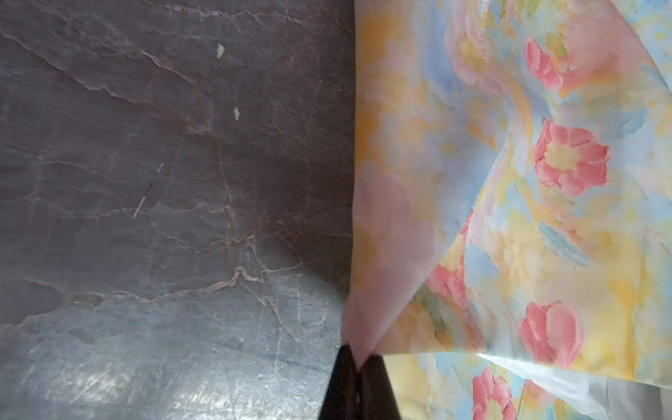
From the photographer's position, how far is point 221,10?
0.151 m

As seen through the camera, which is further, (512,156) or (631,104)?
(631,104)

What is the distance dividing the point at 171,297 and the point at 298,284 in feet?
0.189

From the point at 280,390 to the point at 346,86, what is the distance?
15.3cm

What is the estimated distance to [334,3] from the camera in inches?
6.56

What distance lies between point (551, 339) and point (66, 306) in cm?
21.1

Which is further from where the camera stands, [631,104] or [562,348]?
[631,104]

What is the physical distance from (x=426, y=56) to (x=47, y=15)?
0.161 meters

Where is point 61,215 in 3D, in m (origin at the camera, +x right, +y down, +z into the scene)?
(-0.112, 0.001, 0.138)

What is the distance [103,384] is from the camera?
0.146 m

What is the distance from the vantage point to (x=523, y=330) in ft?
0.468

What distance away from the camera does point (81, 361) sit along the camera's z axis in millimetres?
144

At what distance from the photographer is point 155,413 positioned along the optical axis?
152mm

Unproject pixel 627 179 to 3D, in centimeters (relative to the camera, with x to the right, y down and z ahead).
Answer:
(16.9, -1.6, 16.9)

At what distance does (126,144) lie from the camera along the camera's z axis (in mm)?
143

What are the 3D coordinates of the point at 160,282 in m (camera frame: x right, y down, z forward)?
(-0.078, 0.030, 0.150)

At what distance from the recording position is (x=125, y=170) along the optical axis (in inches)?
5.66

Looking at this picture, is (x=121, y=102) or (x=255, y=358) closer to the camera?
(x=121, y=102)

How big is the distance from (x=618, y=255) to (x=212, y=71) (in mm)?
227

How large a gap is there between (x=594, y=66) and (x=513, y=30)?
0.202 feet

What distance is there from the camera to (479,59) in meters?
0.151
